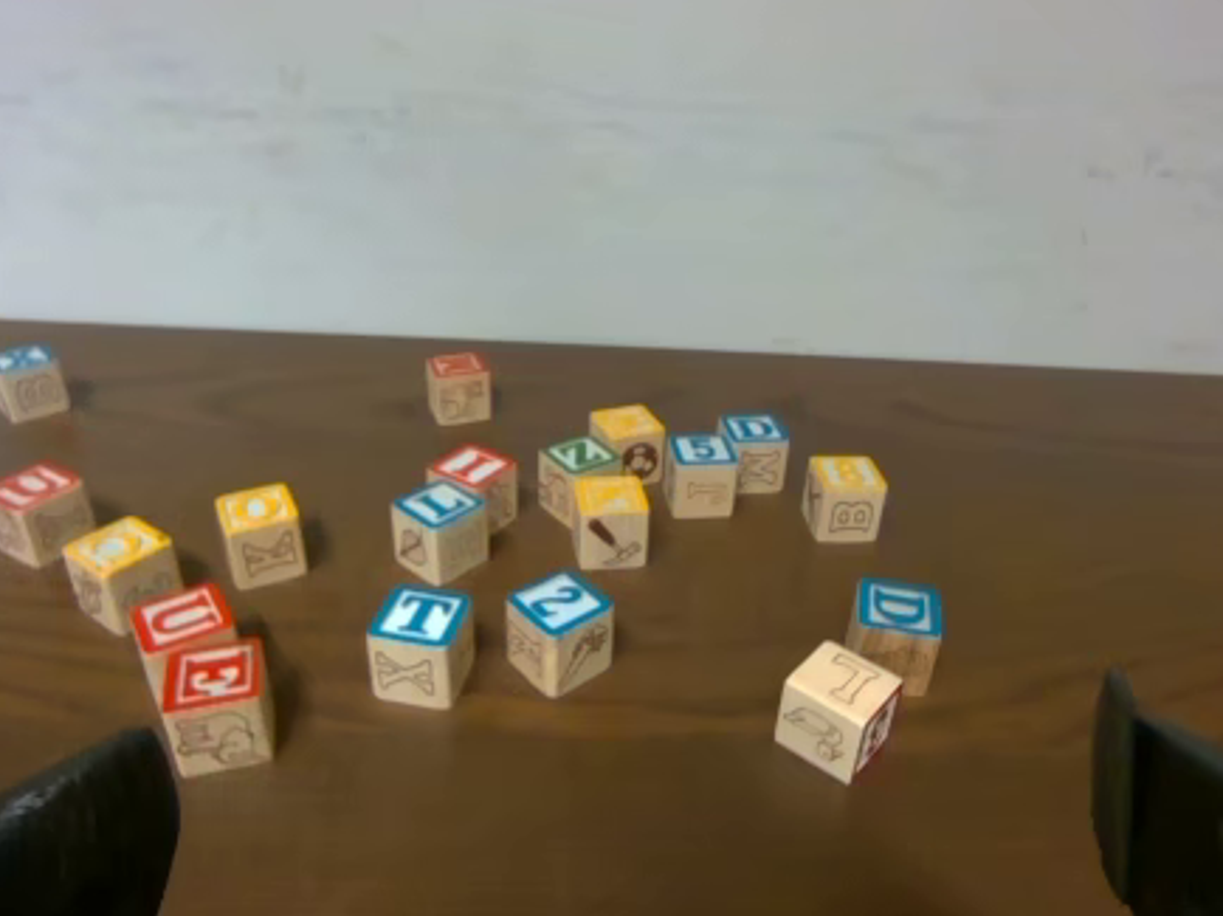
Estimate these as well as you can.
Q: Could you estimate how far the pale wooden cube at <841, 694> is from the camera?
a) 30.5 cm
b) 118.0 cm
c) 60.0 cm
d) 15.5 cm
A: a) 30.5 cm
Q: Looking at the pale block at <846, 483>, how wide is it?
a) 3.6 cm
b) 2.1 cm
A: a) 3.6 cm
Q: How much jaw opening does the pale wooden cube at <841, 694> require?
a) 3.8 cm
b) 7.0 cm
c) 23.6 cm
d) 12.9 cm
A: a) 3.8 cm
